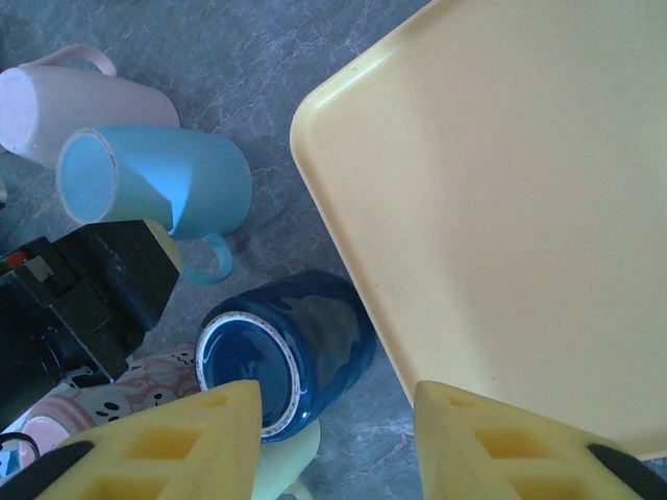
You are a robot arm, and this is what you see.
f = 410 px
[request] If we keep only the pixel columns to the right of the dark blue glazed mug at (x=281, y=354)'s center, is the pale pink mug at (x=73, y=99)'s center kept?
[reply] no
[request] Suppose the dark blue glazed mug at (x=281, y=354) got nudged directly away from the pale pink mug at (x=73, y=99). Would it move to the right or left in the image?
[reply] right
